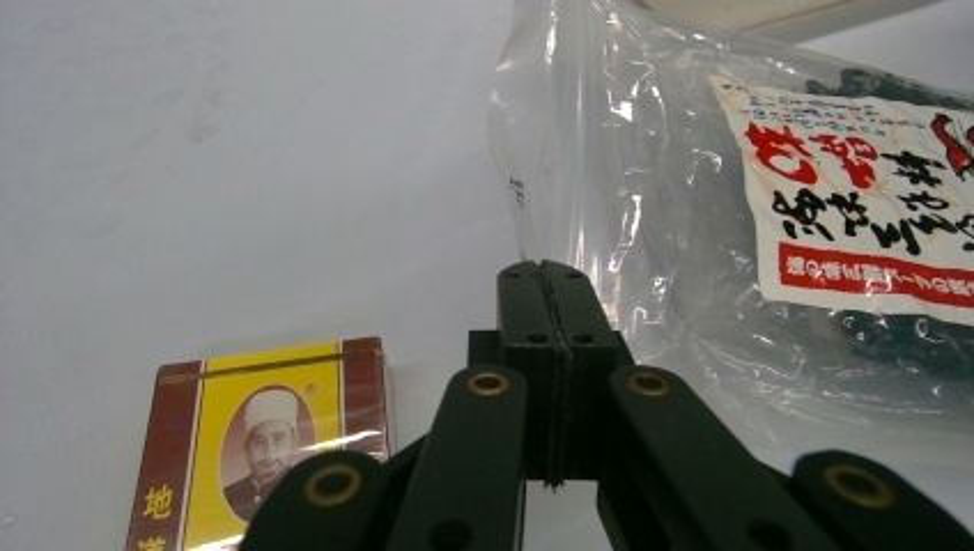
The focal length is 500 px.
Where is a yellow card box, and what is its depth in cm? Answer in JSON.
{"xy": [256, 409], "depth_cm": 12.4}
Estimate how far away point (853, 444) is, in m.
0.14
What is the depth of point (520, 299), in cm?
9.8
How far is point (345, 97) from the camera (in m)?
0.23
